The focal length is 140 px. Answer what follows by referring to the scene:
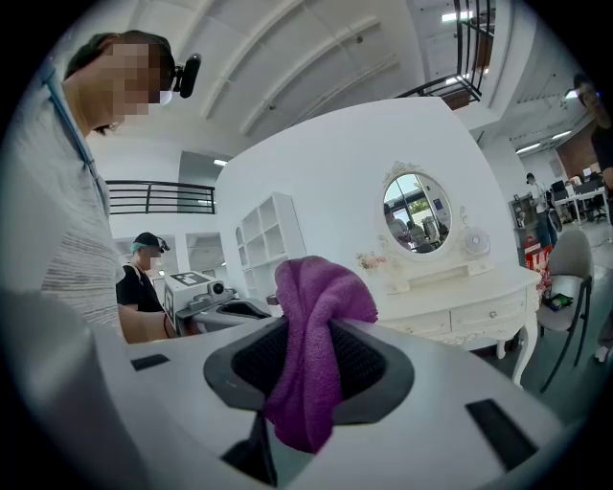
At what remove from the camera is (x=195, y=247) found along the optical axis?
139.42 inches

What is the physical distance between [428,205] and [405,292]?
0.617 meters

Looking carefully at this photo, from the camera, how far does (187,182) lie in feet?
10.001

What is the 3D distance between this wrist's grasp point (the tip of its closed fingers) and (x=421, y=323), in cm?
76.5

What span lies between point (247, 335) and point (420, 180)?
1.221 m

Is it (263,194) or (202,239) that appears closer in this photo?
(263,194)

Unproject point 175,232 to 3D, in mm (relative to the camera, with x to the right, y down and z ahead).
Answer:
(-2729, -289, 2349)

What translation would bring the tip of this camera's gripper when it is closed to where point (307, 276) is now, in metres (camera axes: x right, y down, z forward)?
(0.007, -0.027, 0.015)

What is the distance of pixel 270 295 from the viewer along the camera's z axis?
1.764 m

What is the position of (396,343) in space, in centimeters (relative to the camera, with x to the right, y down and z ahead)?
(4.9, 5.4, 6.4)

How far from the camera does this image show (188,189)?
2.824 metres

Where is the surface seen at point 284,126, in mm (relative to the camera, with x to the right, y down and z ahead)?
(-721, -3668, 3664)

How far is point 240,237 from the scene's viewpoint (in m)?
1.852

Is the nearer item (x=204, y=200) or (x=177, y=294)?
(x=177, y=294)

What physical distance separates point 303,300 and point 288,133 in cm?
209.1

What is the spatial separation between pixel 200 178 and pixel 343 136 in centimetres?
411.8

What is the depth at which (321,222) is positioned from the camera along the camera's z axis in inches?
53.24

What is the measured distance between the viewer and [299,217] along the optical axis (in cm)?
151.8

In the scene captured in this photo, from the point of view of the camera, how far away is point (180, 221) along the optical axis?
97.14 inches

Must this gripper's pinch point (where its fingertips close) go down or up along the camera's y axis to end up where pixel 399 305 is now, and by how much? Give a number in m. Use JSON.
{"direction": "down", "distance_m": 0.277}

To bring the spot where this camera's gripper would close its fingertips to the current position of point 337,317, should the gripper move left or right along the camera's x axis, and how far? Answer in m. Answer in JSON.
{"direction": "right", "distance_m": 0.030}

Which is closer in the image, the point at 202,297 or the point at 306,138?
the point at 202,297

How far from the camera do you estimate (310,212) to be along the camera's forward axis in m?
1.425

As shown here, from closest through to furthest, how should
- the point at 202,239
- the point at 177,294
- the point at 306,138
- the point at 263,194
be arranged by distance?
1. the point at 177,294
2. the point at 306,138
3. the point at 263,194
4. the point at 202,239

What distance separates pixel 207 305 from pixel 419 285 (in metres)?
1.109

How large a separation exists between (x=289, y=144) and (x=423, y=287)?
196.8cm

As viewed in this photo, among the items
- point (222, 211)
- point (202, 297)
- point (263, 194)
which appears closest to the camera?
point (202, 297)
